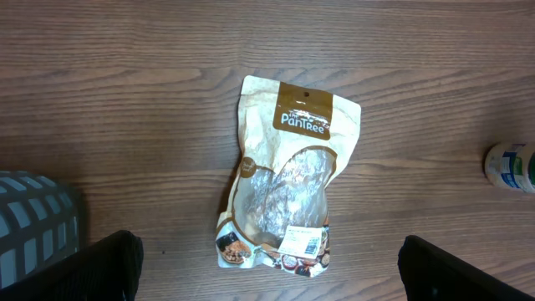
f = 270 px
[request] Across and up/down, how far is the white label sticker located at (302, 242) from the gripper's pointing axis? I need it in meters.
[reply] To line the gripper up with the white label sticker located at (302, 242) in its own frame, it should move 0.038 meters to the right and 0.157 meters down.
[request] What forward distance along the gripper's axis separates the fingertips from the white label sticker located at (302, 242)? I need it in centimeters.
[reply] Estimated 16.2 centimeters.
